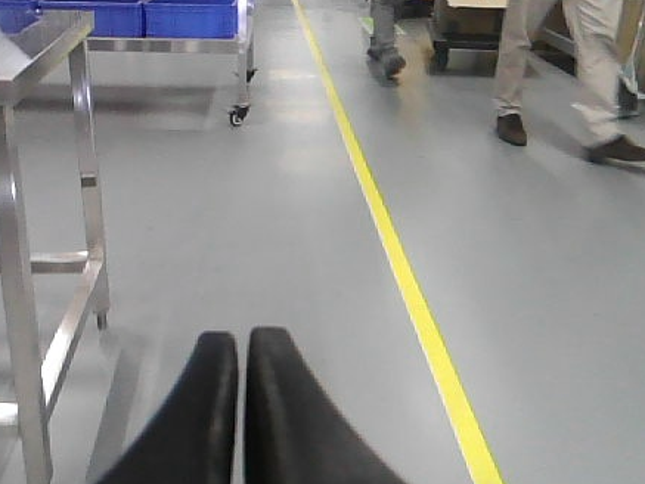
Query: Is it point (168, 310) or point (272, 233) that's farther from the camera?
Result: It's point (272, 233).
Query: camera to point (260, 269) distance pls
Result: Point (260, 269) sits about 6.8 feet away.
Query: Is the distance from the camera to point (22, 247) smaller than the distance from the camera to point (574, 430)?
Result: Yes.
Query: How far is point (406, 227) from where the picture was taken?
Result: The camera is 7.8 feet from point (406, 227).
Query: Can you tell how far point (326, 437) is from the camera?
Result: Depth: 0.2 feet.
